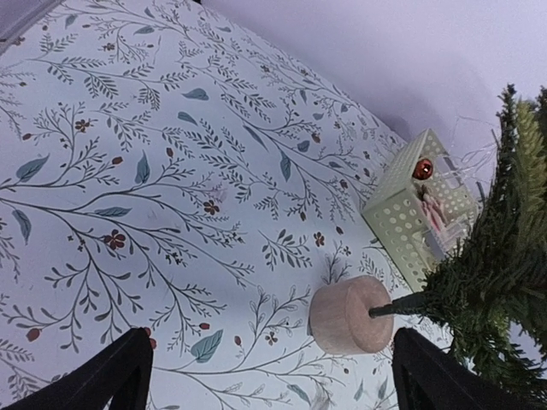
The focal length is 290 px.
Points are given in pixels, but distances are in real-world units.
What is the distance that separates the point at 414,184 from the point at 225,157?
0.403m

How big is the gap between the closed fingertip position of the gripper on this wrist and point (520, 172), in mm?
132

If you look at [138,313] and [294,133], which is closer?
[138,313]

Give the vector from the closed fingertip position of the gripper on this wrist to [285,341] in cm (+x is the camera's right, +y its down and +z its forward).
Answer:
(1.3, 7.5, 14.8)

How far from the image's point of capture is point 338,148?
41.8 centimetres

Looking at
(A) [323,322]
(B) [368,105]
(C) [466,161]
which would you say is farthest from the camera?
(C) [466,161]

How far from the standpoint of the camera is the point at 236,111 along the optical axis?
325 millimetres

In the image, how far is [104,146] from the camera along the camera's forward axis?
218 millimetres

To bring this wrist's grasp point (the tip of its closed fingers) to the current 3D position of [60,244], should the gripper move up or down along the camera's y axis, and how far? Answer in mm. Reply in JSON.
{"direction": "up", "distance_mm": 21}

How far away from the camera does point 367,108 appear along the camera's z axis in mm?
583

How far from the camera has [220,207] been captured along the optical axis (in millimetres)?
262

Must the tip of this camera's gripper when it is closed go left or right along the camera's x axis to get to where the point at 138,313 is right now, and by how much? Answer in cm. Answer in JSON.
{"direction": "left", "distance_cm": 9.5}

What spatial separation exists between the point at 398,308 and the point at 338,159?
23.8cm

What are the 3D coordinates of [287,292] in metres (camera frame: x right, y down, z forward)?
(0.016, 0.086, 0.265)

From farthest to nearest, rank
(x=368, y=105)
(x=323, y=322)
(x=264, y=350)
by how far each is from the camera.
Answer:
(x=368, y=105), (x=323, y=322), (x=264, y=350)

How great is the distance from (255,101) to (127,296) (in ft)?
0.890

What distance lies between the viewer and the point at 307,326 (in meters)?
0.262

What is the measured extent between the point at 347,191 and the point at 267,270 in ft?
0.583

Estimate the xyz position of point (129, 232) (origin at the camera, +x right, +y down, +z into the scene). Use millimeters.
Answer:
(-109, 24, 205)

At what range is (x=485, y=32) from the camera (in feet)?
1.222

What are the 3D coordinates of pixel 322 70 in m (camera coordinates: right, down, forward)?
(0.098, -0.248, 0.511)

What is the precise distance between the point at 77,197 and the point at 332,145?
13.17 inches

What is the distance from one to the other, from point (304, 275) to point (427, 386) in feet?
0.723

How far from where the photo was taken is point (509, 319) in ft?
0.312

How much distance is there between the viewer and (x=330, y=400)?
0.780 ft

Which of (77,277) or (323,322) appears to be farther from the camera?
(323,322)

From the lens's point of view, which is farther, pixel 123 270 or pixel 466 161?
pixel 466 161
